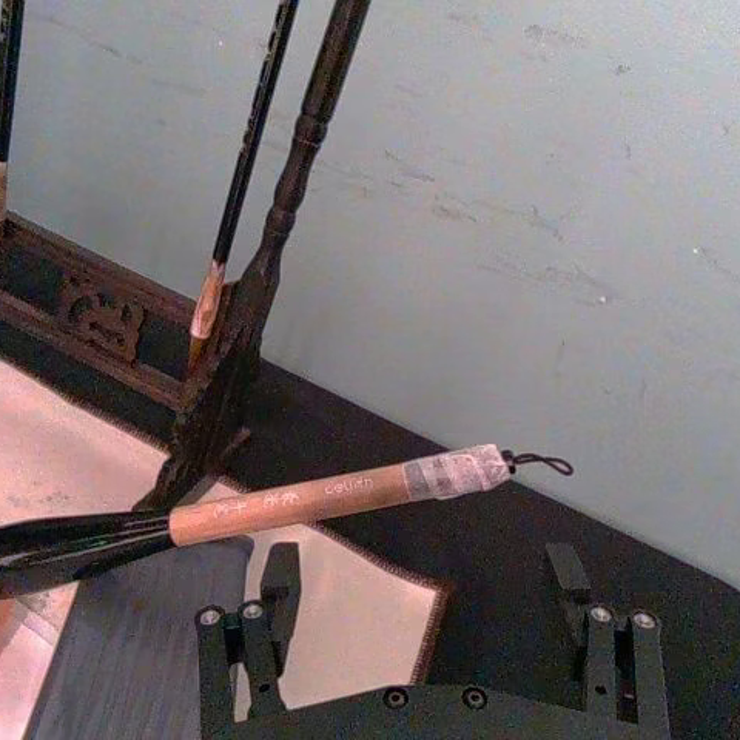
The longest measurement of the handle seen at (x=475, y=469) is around 115 millimeters.
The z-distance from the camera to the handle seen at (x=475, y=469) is 195 millimeters.
